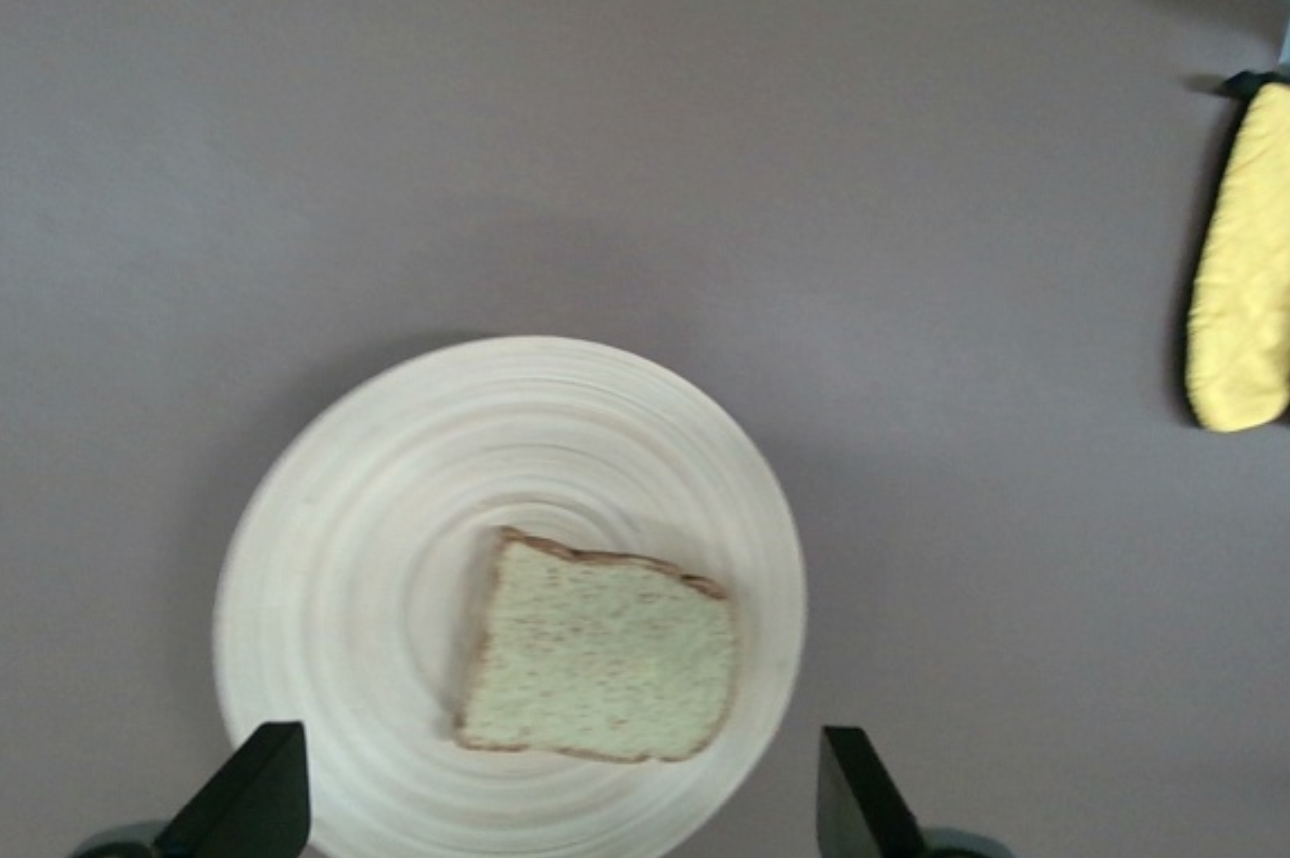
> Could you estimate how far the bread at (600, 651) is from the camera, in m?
0.469 m, roughly.
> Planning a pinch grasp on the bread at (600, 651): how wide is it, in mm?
The bread at (600, 651): about 142 mm.
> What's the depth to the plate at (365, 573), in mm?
Somewhere near 446 mm.
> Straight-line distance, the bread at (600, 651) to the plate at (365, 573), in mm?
Best guess: 131 mm.
